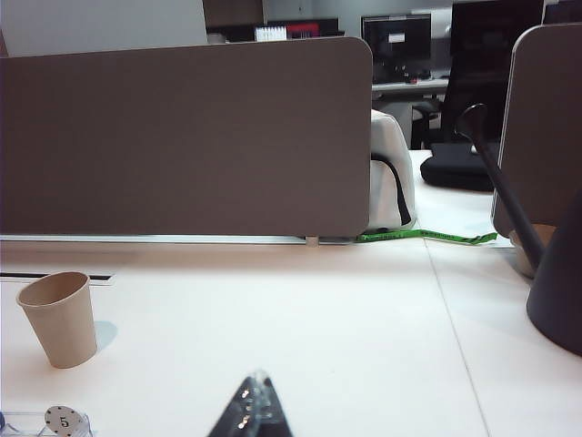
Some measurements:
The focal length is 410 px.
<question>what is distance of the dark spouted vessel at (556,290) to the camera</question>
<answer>18.5 in</answer>
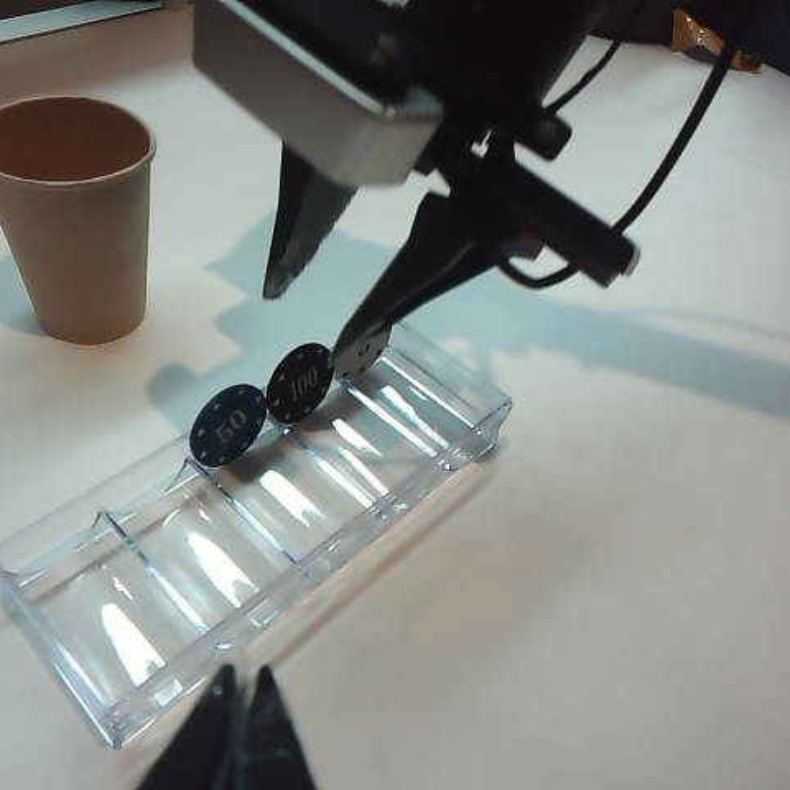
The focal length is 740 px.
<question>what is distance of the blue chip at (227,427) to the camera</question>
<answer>11.8 in</answer>
